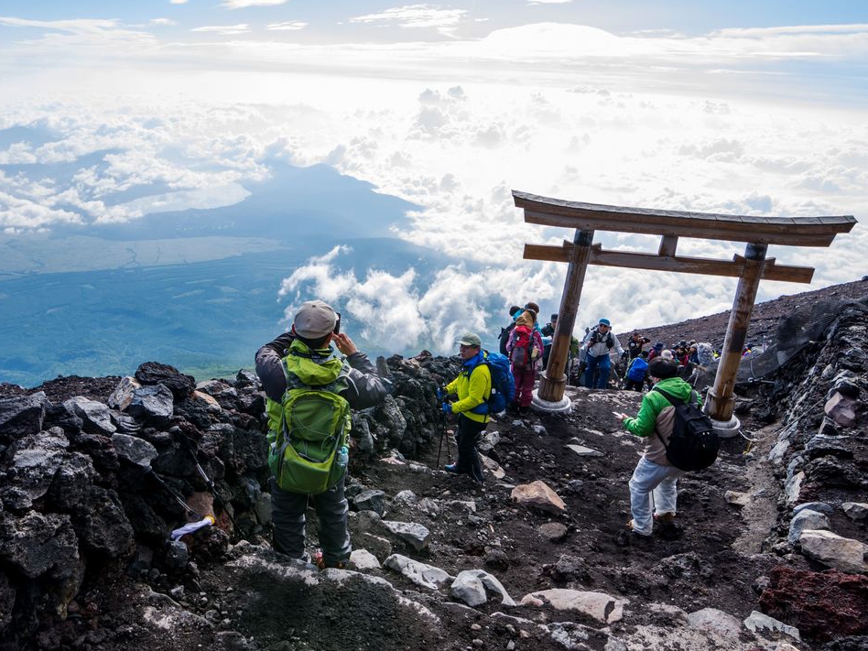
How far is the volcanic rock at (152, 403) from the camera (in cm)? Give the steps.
Edges: (125, 408), (174, 408)
Physical size ≈ 39.3 cm
Size in the image = 174 - 125 = 49 px
Focal length ≈ 620 px
Depth = focal length × physical size / size in the image = 620 × 39.3 / 49 = 497.3 cm
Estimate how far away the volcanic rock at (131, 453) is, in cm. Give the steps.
Edges: (111, 437), (155, 458)
Physical size ≈ 36.4 cm
Size in the image = √((155 - 111)² + (458 - 437)²) = 49 px
Depth = focal length × physical size / size in the image = 620 × 36.4 / 49 = 460.6 cm
